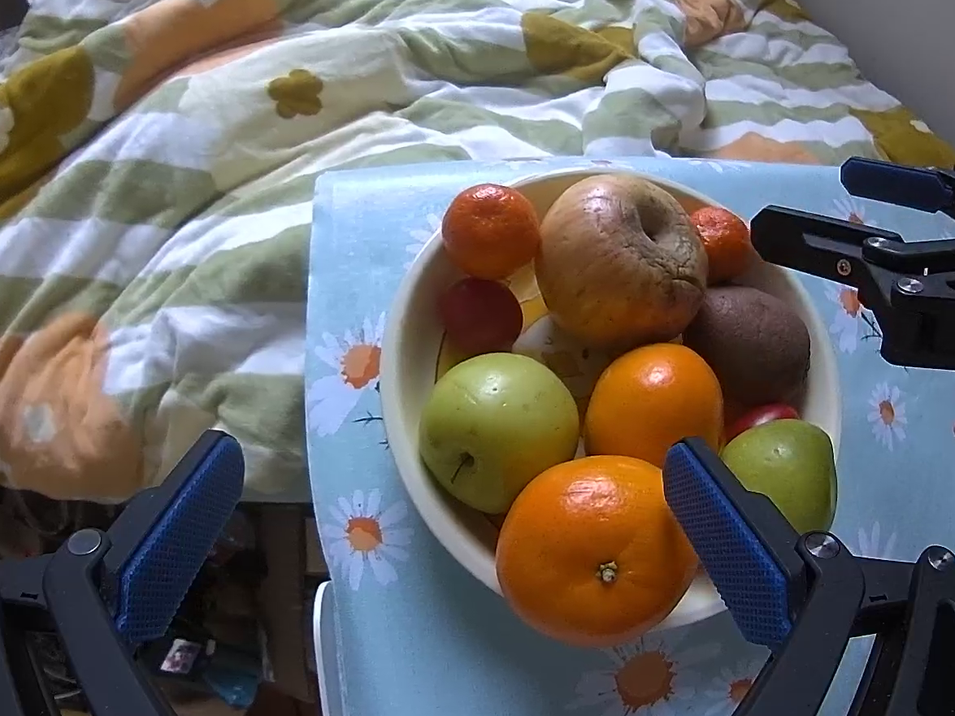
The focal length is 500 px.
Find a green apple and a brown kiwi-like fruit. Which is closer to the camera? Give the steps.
Green apple: at (497, 421), depth ≈ 14.7 cm
Brown kiwi-like fruit: at (745, 333), depth ≈ 18.3 cm
Comparison: 14.7 < 18.3
Answer: green apple
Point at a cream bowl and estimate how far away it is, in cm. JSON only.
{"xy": [411, 344], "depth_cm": 19.2}
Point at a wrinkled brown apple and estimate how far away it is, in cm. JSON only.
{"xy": [623, 260], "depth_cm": 16.5}
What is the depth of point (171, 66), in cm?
54.3
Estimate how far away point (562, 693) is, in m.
0.15
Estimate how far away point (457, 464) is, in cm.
15.4
